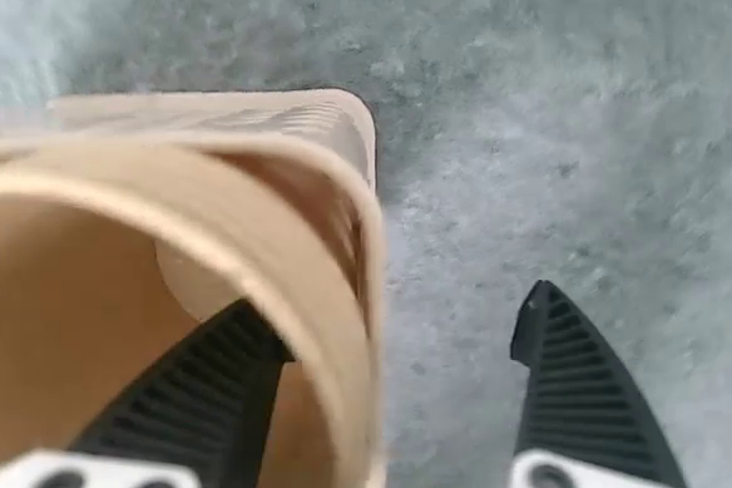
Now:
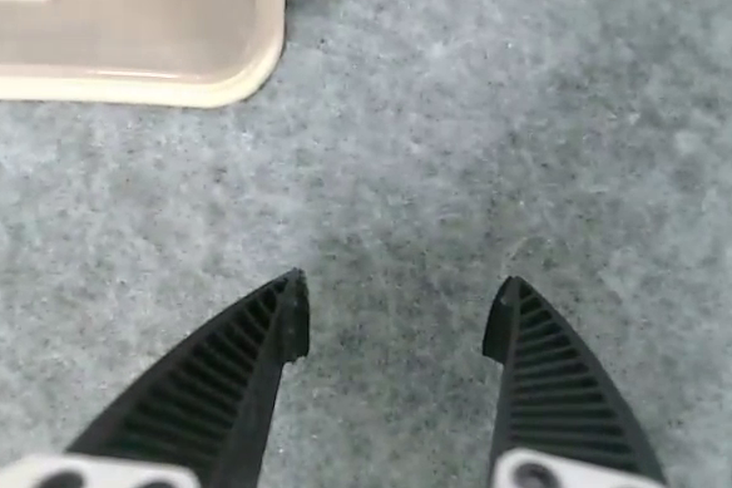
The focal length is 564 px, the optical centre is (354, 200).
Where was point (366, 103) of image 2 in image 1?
[428, 247]
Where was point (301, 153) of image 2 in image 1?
[393, 275]
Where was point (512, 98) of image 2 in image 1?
[510, 241]
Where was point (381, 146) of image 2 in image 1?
[437, 269]
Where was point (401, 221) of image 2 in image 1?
[449, 308]
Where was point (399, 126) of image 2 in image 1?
[446, 258]
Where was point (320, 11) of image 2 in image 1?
[399, 197]
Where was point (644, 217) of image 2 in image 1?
[582, 301]
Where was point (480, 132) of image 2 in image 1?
[492, 260]
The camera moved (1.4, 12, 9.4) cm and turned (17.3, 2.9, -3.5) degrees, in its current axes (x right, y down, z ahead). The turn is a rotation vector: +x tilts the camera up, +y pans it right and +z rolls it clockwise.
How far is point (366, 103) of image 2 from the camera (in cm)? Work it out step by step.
In image 1: (428, 247)
Lens distortion: small
With the camera's turn undone = (428, 247) rotated by (-17.3, -2.9, 3.5) degrees = (395, 432)
Shift in y = 432 - 103 = 329 px
Pixels from centre = 432 - 200 = 232 px
Depth = (focal length * move down - pixels from centre * move ahead) / shift = (564 * 12 - 232 * 9.4) / 329 = (6768 - 2180.8) / 329 = 4587.2 / 329 = 13.9 cm
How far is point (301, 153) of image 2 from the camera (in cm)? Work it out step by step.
In image 1: (393, 275)
Lens distortion: small
With the camera's turn undone = (393, 275) rotated by (-17.3, -2.9, 3.5) degrees = (356, 463)
Shift in y = 463 - 153 = 310 px
Pixels from centre = 463 - 200 = 263 px
Depth = (focal length * move down - pixels from centre * move ahead) / shift = (564 * 12 - 263 * 9.4) / 310 = (6768 - 2472.2) / 310 = 4295.8 / 310 = 13.9 cm
